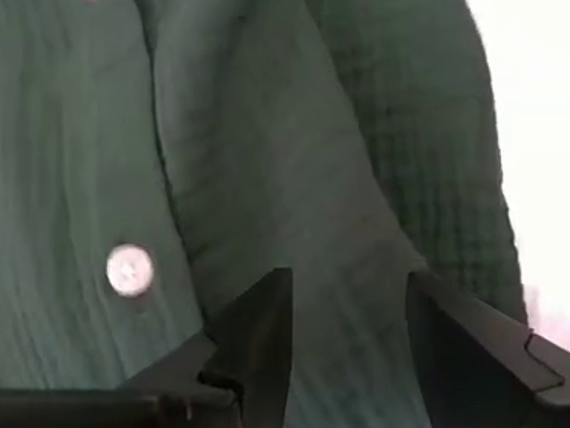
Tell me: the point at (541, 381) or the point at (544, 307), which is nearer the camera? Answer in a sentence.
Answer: Of the point at (541, 381) and the point at (544, 307), the camera is closer to the point at (541, 381).
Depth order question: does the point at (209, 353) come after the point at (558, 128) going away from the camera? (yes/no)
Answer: no
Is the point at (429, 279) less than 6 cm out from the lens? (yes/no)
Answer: no
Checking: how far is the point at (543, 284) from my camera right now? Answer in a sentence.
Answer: The range from the camera to the point at (543, 284) is 14.8 cm.
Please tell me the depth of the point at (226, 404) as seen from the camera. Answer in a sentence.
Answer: From the lens, the point at (226, 404) is about 5.5 cm away.
